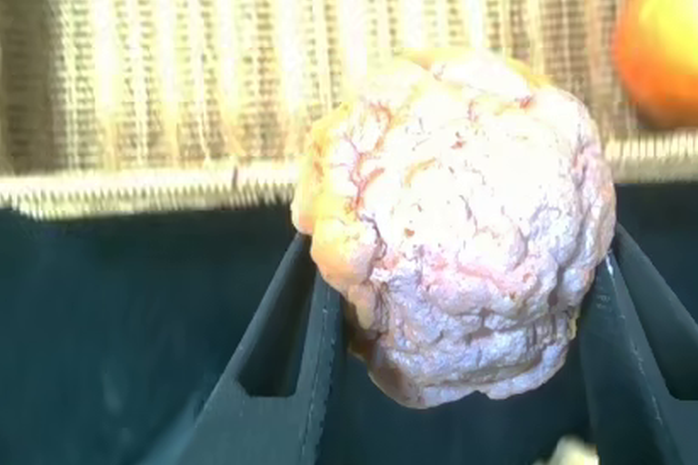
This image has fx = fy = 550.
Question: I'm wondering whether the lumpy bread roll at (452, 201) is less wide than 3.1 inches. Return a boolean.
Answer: True

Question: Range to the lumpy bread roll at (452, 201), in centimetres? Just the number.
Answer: 7.7

